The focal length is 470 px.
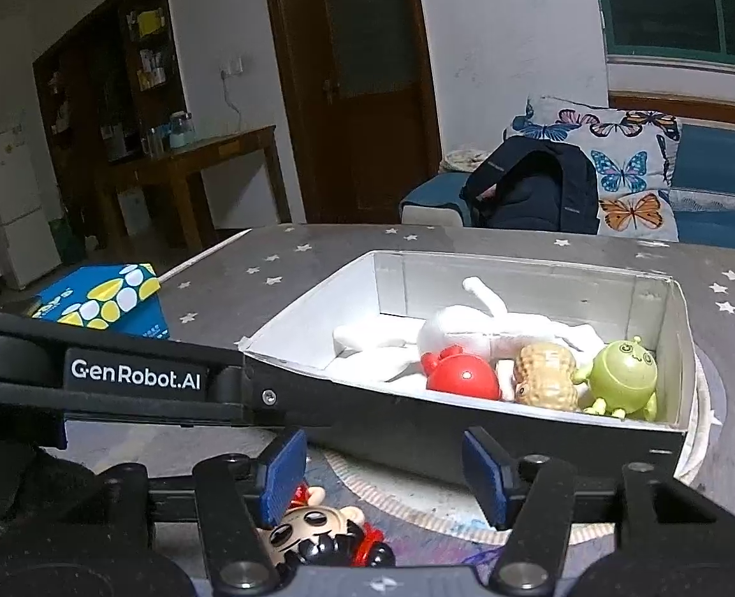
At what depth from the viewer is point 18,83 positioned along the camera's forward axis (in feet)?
10.515

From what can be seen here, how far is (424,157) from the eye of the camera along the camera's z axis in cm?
228.1

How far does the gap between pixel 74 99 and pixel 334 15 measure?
104.81 inches

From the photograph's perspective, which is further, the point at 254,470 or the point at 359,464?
the point at 359,464

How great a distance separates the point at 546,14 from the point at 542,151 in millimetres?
911

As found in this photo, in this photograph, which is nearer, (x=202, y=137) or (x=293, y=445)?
(x=293, y=445)

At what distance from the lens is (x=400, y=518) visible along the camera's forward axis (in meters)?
0.250

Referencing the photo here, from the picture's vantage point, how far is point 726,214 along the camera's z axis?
4.575 feet

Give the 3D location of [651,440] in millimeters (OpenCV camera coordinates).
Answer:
(132, 65, 186)

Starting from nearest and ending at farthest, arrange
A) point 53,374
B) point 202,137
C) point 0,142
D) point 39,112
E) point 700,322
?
point 53,374, point 700,322, point 202,137, point 0,142, point 39,112

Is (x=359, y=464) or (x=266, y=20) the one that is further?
(x=266, y=20)

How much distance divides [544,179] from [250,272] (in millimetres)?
962

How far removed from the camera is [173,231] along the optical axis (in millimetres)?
3536

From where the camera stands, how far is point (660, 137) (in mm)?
1359

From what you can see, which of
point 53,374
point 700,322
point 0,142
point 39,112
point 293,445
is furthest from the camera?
point 39,112

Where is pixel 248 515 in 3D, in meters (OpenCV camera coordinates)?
(-0.020, 0.036, 0.072)

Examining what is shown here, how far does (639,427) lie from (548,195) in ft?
3.974

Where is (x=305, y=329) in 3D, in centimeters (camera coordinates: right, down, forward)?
(-4.9, 2.4, 37.1)

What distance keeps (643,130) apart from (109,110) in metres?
3.946

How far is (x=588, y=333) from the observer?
1.150ft

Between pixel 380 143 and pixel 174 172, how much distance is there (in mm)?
1062

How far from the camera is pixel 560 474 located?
8.6 cm

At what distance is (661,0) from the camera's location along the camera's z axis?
1.741 m
